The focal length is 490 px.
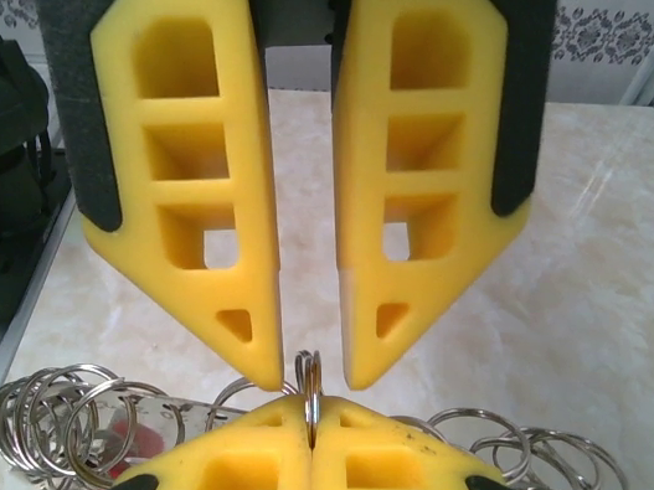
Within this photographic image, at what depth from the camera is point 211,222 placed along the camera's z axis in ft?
0.252

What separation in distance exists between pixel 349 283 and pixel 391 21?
0.037m

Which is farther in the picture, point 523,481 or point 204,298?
point 523,481

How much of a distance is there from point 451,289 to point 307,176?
0.415m

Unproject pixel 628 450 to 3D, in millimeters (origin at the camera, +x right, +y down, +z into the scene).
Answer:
(191, 130, 313)

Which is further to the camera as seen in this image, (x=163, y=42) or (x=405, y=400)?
(x=405, y=400)

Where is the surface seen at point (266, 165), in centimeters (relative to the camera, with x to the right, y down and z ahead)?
(-0.9, -1.1, 7.0)

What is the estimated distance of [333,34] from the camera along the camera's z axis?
0.112 metres

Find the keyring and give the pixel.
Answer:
(308,371)

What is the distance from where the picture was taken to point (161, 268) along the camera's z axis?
69mm

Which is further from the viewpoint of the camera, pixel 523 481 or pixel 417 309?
pixel 523 481

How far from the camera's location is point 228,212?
72mm

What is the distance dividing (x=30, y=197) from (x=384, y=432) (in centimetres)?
38.3

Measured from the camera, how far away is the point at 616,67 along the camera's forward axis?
2.309ft

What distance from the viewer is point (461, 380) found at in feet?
1.104

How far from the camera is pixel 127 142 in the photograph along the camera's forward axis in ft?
0.209

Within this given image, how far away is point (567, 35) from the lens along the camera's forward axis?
26.06 inches

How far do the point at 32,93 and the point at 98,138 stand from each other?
1.025ft
